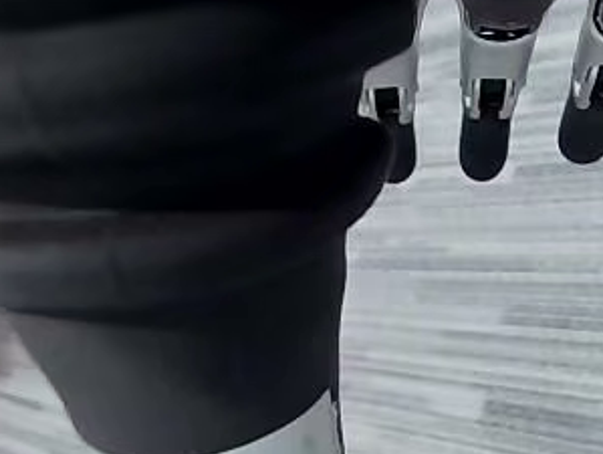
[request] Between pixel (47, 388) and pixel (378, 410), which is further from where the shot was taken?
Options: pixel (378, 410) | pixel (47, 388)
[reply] pixel (47, 388)
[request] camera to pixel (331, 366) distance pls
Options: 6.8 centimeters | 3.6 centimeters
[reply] 6.8 centimeters
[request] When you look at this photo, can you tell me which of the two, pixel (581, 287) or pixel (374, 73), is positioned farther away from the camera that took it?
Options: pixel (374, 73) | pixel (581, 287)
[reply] pixel (581, 287)
